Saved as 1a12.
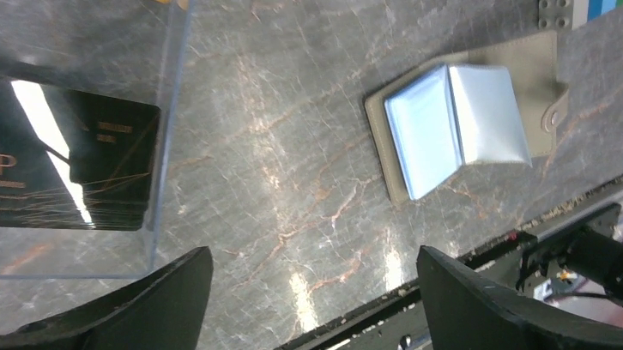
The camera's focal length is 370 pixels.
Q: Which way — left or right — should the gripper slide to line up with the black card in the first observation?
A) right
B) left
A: B
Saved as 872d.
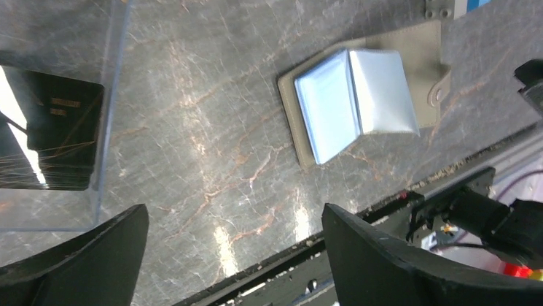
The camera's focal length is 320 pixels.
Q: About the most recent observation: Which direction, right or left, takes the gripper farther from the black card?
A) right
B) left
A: A
